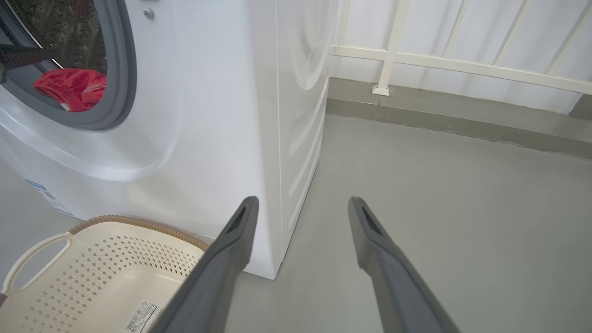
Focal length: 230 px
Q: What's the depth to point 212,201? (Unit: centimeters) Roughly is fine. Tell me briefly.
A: Along the camera's viewing axis, point 212,201 is 29 cm out.
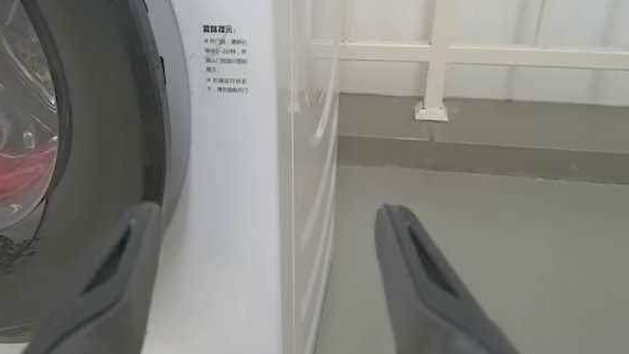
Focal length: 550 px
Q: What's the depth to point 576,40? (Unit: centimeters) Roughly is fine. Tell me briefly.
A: Along the camera's viewing axis, point 576,40 is 117 cm out.
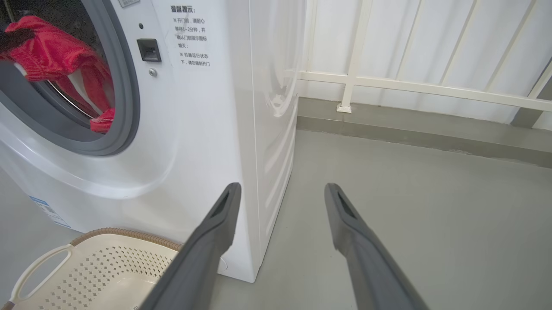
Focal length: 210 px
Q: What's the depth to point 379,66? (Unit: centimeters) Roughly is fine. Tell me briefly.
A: Along the camera's viewing axis, point 379,66 is 92 cm out.
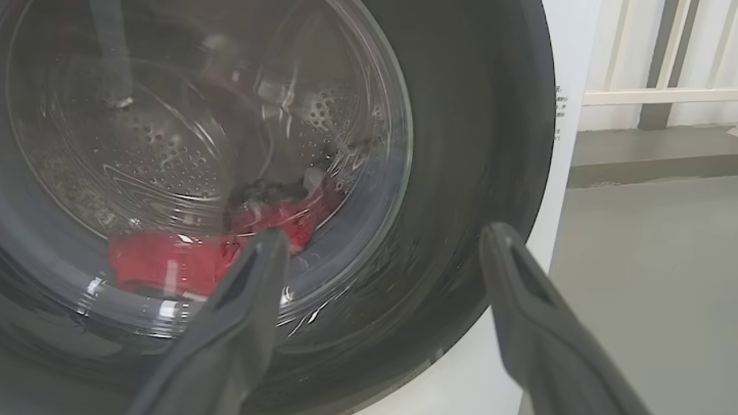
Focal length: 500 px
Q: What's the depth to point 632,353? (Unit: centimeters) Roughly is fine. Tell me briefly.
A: Along the camera's viewing axis, point 632,353 is 82 cm out.
